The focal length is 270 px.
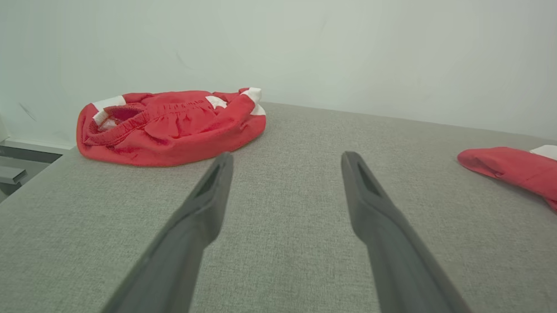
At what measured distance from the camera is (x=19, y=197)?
0.271 meters

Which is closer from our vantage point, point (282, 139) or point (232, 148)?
point (232, 148)

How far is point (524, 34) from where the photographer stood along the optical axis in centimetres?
53.3

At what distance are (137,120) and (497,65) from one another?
0.718 m

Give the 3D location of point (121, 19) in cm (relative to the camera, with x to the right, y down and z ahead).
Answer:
(-35.1, -30.9, 59.8)

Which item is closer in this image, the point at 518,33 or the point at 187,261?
the point at 187,261

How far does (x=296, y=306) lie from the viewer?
7.67 inches

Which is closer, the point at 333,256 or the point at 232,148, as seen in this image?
the point at 333,256

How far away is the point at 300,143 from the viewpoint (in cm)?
35.9

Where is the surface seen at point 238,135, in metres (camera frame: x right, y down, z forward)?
(-0.047, -0.025, 0.326)

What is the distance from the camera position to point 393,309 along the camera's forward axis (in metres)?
0.064

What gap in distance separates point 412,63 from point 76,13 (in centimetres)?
76.7

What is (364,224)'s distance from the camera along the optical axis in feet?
0.273

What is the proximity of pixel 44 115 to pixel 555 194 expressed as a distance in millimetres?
1065

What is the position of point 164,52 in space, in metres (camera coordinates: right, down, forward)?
(-0.262, -0.243, 0.626)

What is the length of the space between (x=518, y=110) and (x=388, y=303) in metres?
0.787

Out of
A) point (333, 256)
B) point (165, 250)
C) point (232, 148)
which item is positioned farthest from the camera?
point (232, 148)

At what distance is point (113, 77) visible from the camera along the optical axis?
0.666 metres

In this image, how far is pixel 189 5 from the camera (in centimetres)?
57.4

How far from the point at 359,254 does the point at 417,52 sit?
0.521 metres

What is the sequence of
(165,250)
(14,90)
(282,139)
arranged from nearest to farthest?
(165,250) < (282,139) < (14,90)

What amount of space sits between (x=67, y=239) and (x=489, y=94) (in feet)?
2.618

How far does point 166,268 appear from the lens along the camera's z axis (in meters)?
0.064
